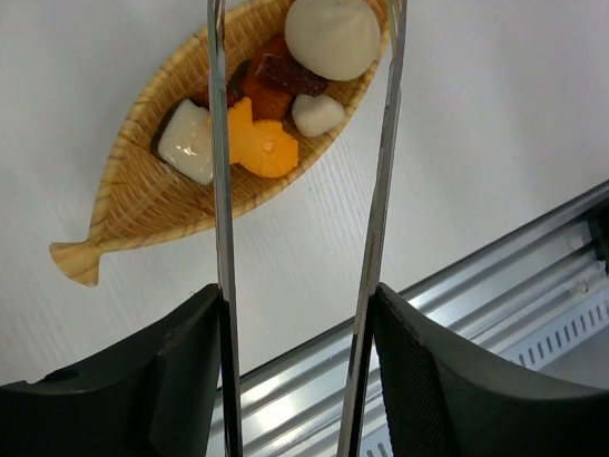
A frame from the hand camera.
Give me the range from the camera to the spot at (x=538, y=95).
around 379 millimeters
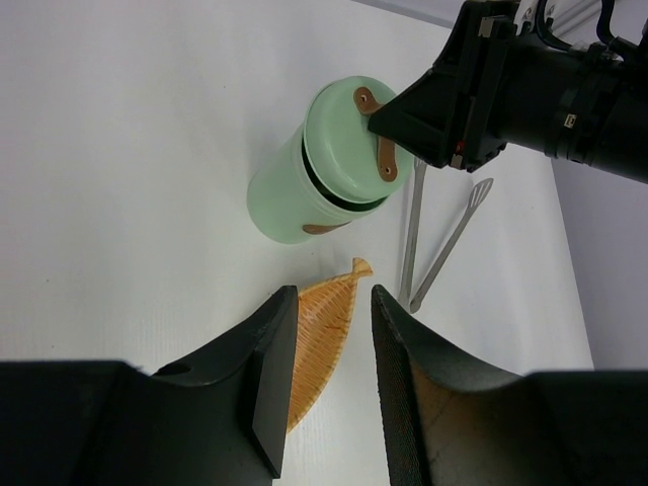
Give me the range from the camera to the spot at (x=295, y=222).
around 409 millimeters
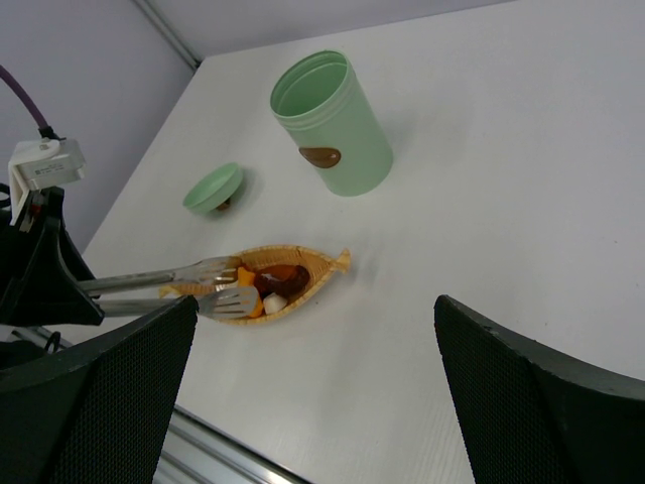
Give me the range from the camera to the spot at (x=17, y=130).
around 732 millimeters
